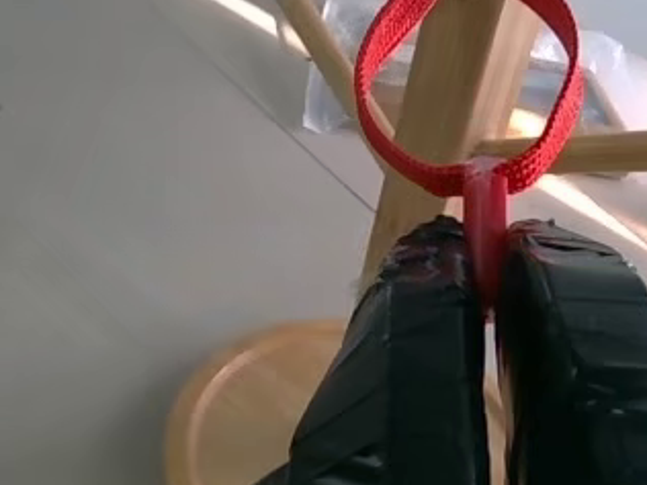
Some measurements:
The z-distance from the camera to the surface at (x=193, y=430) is 25.6 centimeters.
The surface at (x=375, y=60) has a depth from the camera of 11.9 centimeters.
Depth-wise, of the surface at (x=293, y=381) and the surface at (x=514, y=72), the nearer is the surface at (x=514, y=72).
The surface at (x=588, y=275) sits 7.6 centimeters from the camera.
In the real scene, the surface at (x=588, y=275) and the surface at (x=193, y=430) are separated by 19.8 centimeters, point to point.
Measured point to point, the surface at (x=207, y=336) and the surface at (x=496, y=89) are 17.4 centimeters apart.
